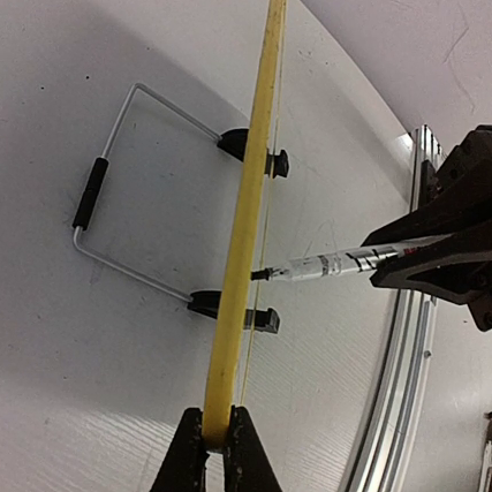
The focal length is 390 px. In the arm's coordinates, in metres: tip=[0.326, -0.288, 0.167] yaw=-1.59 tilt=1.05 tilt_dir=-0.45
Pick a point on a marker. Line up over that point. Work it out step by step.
Marker: at (358, 259)
Going straight down, the gripper lands at: (66, 401)
Gap right in the image: about 0.066 m
Gap up in the image: about 0.057 m
Image right, in the arm's axes = (cos(yaw), sin(yaw)) = (cos(-1.59), sin(-1.59)) = (-0.019, -1.000)
Image up, in the arm's axes = (-sin(yaw), cos(yaw)) = (1.000, -0.019)
Move = gap right * image right + gap up * image up = 0.066 * (-0.019, -1.000) + 0.057 * (1.000, -0.019) = (0.056, -0.067) m
New position = tip + move = (0.326, -0.288) + (0.056, -0.067) = (0.382, -0.355) m
Length of the move = sqrt(0.056^2 + (-0.067)^2) = 0.087 m
Already lined up (within 0.02 m)? 0.087 >= 0.02, so no
